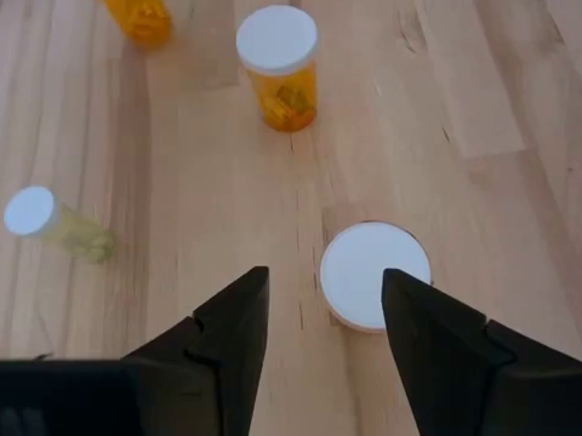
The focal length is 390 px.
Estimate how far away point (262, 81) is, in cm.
22.2
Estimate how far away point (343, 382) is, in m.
0.21
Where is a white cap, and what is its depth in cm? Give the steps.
Pixel: (277, 36)
Opposite edges: (237, 40), (317, 40)
Size in pixels = 317 - 237 = 80 px
Actual size ≈ 4.4 cm
Distance from the camera = focal length × actual size / size in pixels = 390 × 4.4 / 80 = 21.5 cm
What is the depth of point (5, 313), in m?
0.24
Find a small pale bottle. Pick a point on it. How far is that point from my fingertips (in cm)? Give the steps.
Where the fingertips would meet: pixel (333, 291), depth ≈ 11.0 cm
Small pale bottle: pixel (40, 218), depth ≈ 19.1 cm
Ahead = object depth - fingertip depth = 19.1 - 11.0 = 8.1 cm
Right of the fingertips ≈ -13.6 cm
Down from the fingertips ≈ -2.1 cm
Distance = √(ahead² + right² + down²) = √(8.1² + (-13.6)² + (-2.1)²) = 16.0 cm
